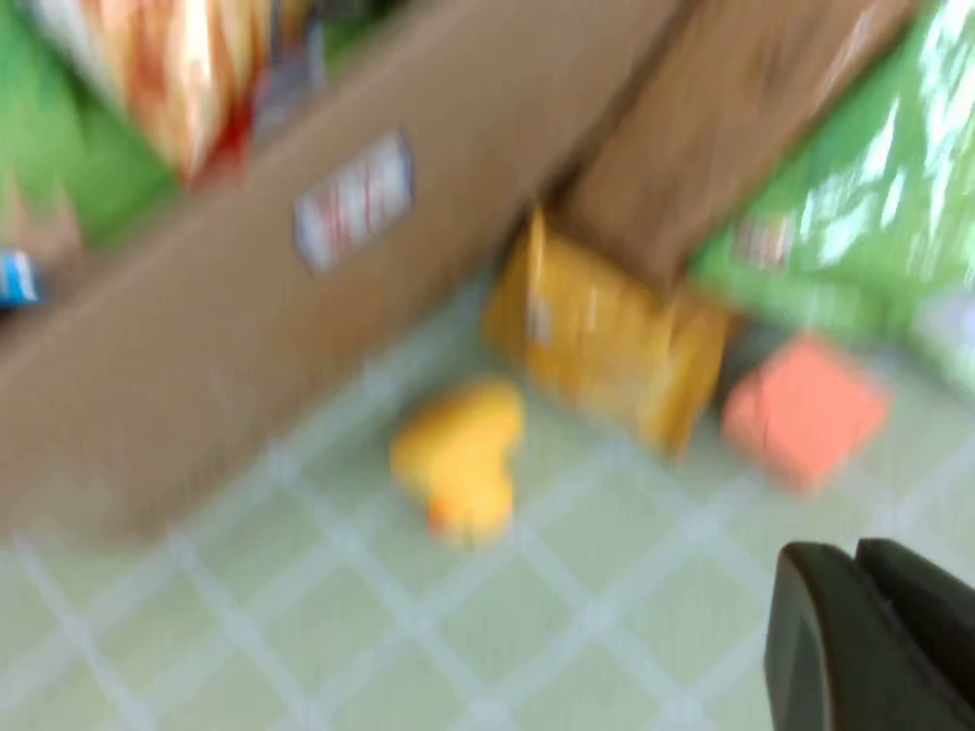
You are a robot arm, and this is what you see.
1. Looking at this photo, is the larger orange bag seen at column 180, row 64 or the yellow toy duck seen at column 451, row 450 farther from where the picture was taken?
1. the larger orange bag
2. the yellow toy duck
2
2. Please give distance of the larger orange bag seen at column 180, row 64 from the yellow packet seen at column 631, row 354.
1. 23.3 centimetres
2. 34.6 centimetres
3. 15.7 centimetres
3
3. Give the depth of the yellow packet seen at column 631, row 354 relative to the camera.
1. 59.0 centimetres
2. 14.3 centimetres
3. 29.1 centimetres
3
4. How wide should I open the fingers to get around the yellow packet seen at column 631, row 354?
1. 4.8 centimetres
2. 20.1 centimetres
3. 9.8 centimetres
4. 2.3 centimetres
1
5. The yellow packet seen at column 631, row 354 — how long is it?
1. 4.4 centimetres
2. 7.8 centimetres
2
